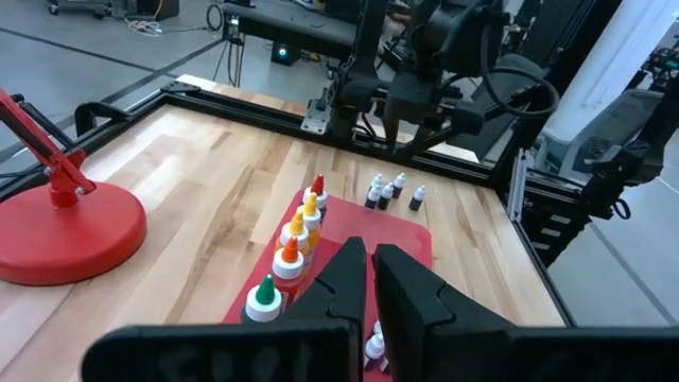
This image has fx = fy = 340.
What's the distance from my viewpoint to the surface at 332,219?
I'd say 52.9 centimeters.
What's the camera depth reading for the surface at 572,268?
It's roughly 215.2 centimeters from the lens.
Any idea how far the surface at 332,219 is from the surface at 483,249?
Estimated: 25.7 centimeters.
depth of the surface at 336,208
Around 55.2 centimeters.
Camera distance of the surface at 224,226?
The surface at 224,226 sits about 46.2 centimeters away.
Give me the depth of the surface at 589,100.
I'd estimate 336.4 centimeters.
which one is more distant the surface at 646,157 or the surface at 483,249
The more distant is the surface at 646,157.
